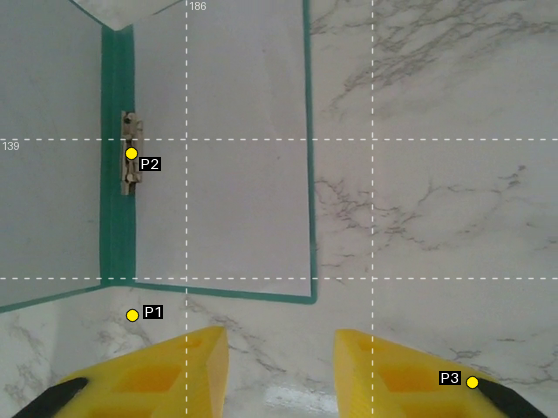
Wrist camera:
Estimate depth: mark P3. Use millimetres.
62 millimeters
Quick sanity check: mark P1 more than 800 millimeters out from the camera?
nope
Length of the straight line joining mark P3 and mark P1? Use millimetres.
387 millimeters
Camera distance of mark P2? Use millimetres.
383 millimeters
